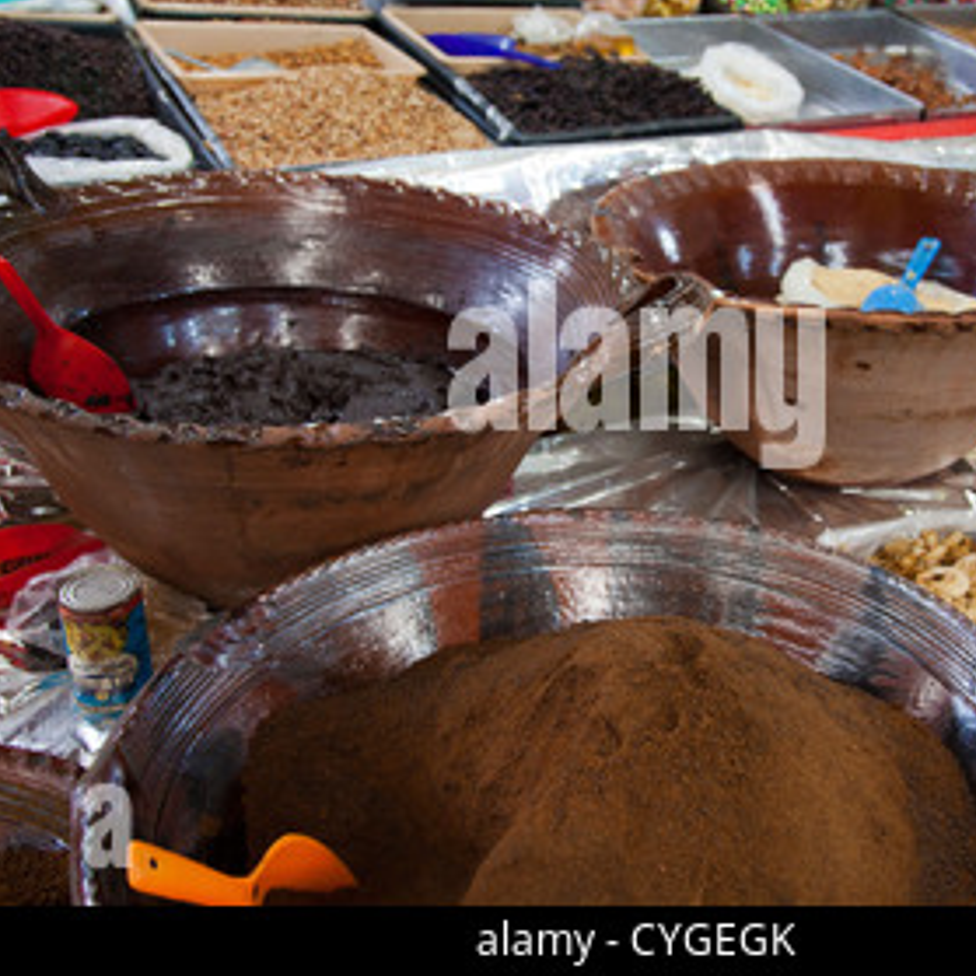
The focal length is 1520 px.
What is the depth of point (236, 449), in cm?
77.2
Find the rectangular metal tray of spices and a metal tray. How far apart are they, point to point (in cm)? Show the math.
Rectangular metal tray of spices: pixel (550, 89), depth: about 165.5 cm
Metal tray: pixel (925, 50), depth: about 215.8 cm
Offset across the image: about 53.0 cm
Depth offset = 215.8 - 165.5 = 50.3 cm
Distance = sqrt(offset across the image^2 + depth offset^2) = sqrt(53.0^2 + 50.3^2) = 73.1 cm
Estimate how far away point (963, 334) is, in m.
1.03
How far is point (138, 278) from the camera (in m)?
1.00
